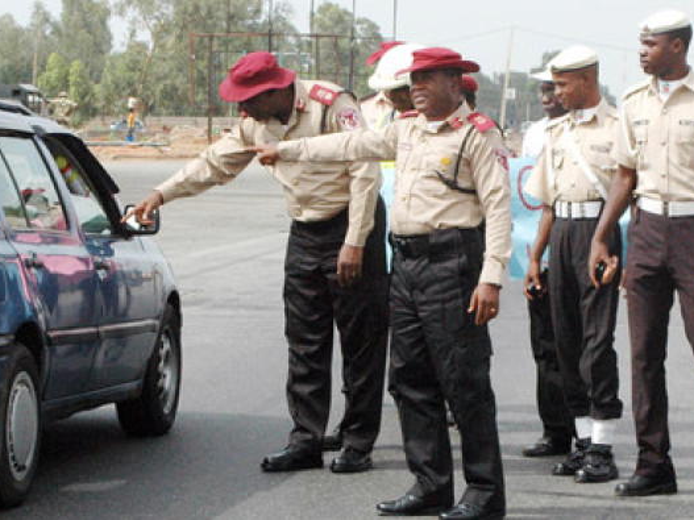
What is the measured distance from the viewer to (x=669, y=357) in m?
11.7

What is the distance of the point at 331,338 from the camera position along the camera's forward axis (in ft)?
25.7

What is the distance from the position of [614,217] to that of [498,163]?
878 millimetres

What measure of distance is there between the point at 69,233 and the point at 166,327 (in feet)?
4.56

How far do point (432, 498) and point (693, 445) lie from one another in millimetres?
2194

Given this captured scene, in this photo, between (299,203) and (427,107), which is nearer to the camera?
(427,107)

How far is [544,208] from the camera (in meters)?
7.68

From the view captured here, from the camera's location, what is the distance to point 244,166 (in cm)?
762

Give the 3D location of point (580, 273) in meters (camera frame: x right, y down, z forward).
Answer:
(1.04, 0.06, 7.40)

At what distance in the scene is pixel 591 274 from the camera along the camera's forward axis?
282 inches

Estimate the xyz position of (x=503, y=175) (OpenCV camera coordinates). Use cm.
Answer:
(60, -32, 641)

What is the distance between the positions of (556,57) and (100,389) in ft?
8.37

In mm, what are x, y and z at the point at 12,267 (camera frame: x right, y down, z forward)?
(-1287, 30, 6400)

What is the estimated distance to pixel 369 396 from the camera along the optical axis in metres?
7.67

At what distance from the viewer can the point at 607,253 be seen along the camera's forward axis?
7.15 m

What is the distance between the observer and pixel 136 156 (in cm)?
6714

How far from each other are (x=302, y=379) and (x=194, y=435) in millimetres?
991

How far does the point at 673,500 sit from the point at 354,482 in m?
1.39

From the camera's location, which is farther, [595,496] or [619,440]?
[619,440]

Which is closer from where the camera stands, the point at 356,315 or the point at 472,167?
the point at 472,167

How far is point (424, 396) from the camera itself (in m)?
6.54
